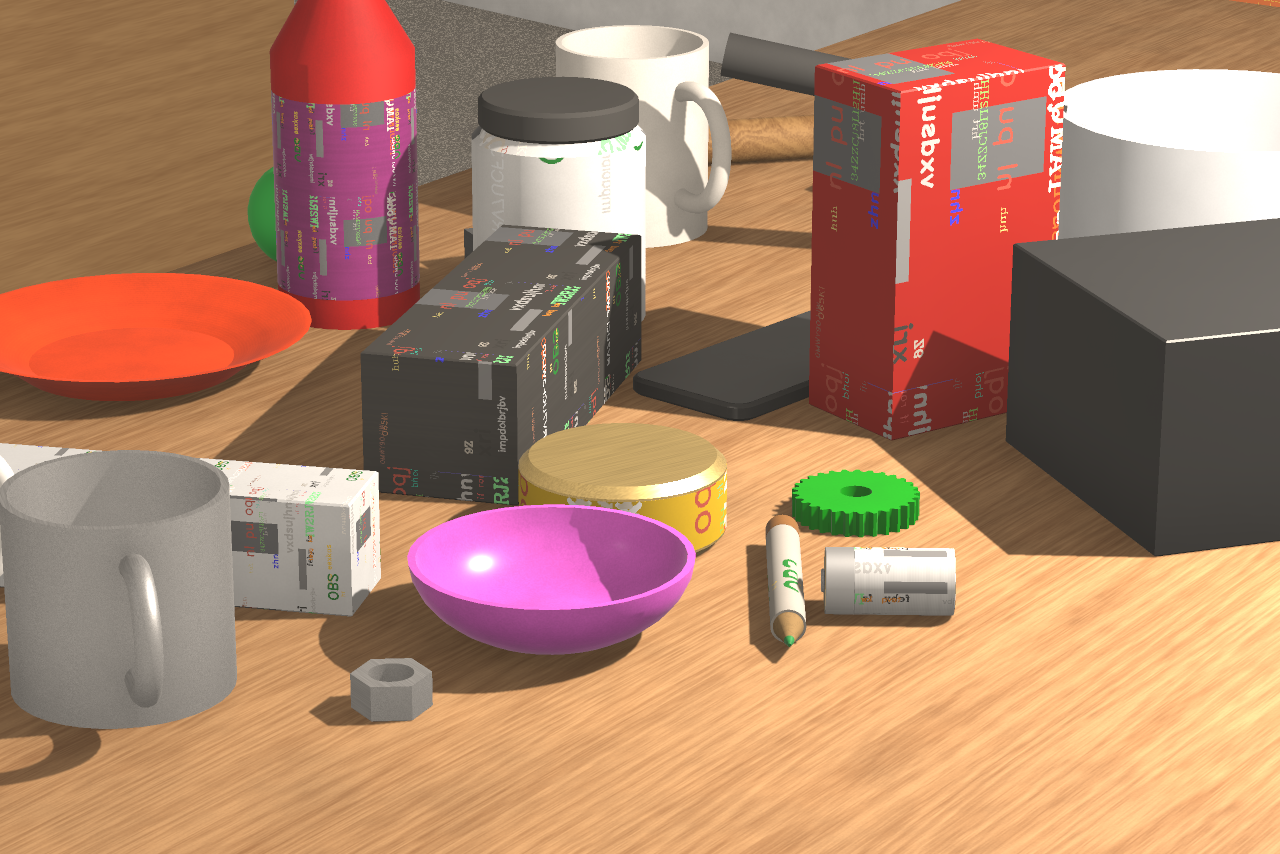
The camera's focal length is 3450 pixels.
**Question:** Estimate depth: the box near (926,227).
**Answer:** 4.9 ft

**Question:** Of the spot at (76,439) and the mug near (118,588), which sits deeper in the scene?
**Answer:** the spot at (76,439)

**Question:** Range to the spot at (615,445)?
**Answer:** 4.6 ft

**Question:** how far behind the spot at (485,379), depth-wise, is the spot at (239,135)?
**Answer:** 9.4 ft

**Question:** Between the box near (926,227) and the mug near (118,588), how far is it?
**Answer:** 1.5 ft

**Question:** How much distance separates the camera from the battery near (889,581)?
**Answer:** 4.3 ft

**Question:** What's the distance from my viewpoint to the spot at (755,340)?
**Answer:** 5.4 ft

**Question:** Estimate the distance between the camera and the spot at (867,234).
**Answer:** 5.0 ft

